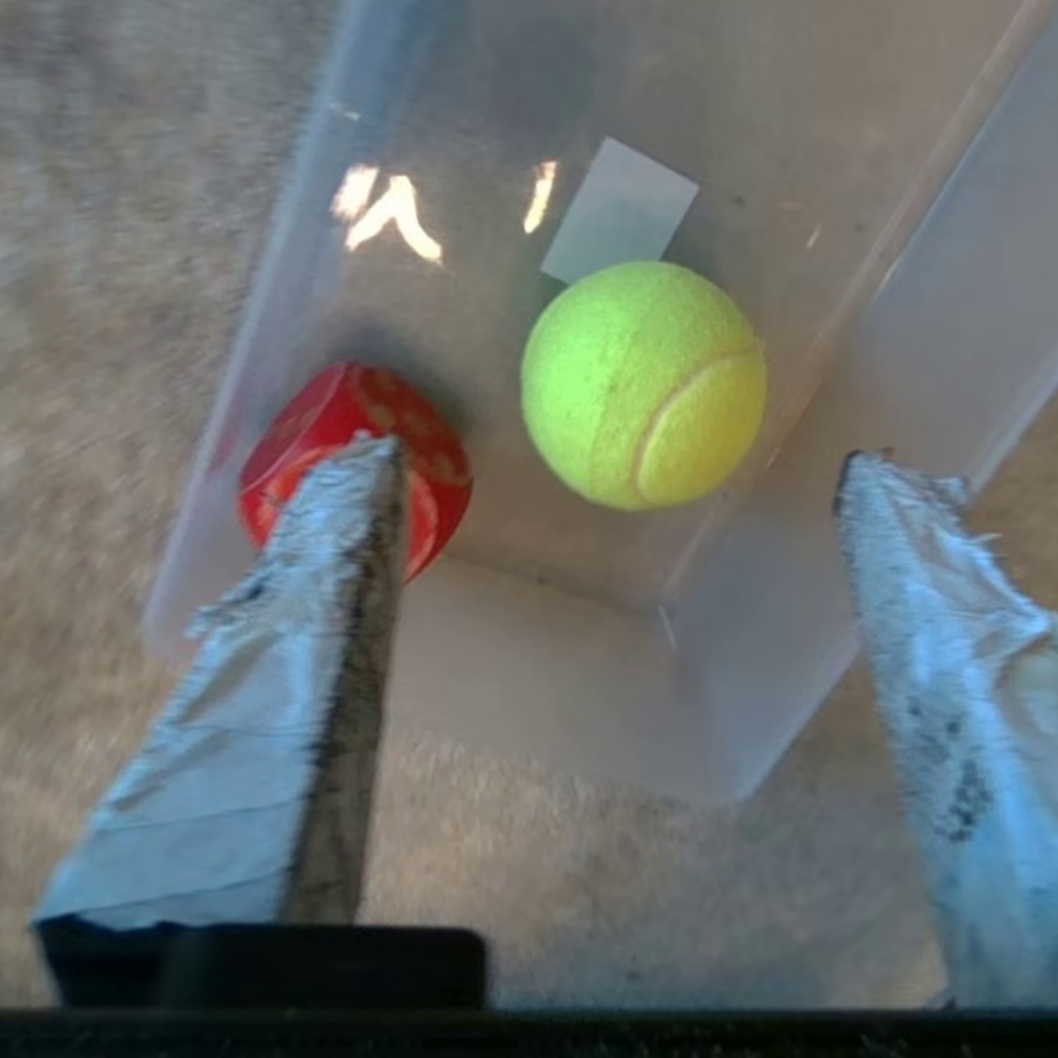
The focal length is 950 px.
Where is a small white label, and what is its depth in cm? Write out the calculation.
Location: (619, 210)
Edges: (571, 202), (666, 252)
Apparent size = √((666 − 571)² + (252 − 202)²) = 107 px
True size ≈ 3.1 cm
Depth = focal length × true size / apparent size = 950 × 3.1 / 107 = 27.5 cm
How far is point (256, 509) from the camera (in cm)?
24.9
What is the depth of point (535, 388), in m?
0.242
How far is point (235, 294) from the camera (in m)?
0.268
